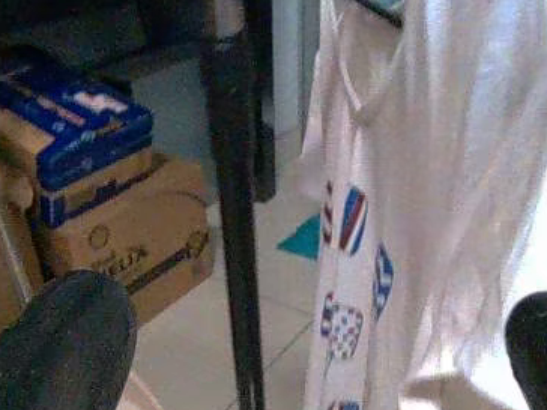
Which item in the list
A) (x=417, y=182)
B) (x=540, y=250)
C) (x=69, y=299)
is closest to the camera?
(x=69, y=299)

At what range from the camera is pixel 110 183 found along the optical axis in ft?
3.752

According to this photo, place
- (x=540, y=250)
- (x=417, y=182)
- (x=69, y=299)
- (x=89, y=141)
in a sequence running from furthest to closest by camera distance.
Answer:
1. (x=89, y=141)
2. (x=417, y=182)
3. (x=540, y=250)
4. (x=69, y=299)

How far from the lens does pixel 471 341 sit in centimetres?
27.8

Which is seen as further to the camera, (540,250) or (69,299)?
(540,250)

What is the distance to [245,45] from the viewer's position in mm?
354

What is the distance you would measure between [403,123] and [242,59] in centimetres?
10.8

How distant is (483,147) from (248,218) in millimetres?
171

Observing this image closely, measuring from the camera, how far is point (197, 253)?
1.366 metres

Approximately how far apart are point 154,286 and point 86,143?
358 mm

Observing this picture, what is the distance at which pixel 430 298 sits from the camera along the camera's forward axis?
1.089 ft

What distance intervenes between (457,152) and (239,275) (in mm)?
192

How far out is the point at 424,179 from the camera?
1.171 ft

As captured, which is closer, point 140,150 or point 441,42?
point 441,42

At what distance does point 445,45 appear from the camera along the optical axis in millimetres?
323

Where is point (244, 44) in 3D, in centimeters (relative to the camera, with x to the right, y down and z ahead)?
(-1.7, -9.0, 35.3)

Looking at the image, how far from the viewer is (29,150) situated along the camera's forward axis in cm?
100.9

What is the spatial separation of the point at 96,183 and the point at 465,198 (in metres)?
0.907

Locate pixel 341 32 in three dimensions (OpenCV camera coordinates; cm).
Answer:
(5.1, -12.9, 47.2)

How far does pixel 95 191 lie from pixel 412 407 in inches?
35.90

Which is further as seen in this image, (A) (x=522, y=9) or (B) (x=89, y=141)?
(B) (x=89, y=141)

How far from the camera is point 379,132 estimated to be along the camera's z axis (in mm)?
430

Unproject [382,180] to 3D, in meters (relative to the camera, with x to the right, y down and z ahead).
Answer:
(0.077, -0.016, 0.436)
